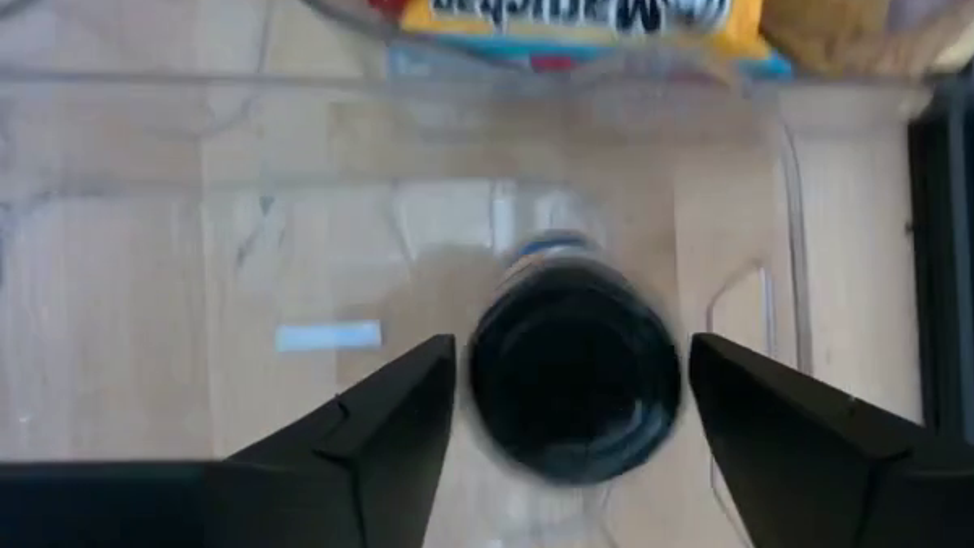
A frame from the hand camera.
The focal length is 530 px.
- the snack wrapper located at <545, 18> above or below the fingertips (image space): Above.
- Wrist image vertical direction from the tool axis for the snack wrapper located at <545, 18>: Up.
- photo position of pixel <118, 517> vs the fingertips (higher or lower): Lower.
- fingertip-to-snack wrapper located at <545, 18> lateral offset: Left 0.4 cm.
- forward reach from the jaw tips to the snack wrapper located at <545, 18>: 7.4 cm.
